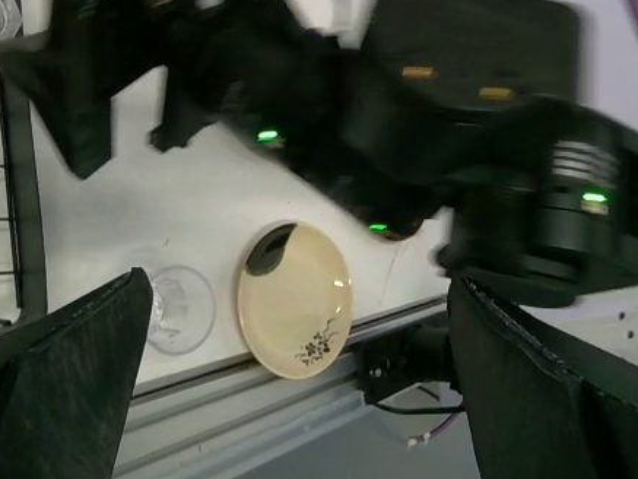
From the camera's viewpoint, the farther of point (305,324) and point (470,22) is point (305,324).
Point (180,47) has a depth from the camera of 21.2 cm.
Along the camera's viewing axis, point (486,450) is 11.7 cm out.
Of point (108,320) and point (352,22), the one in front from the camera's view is point (108,320).
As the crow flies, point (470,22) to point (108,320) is 11.8 cm.
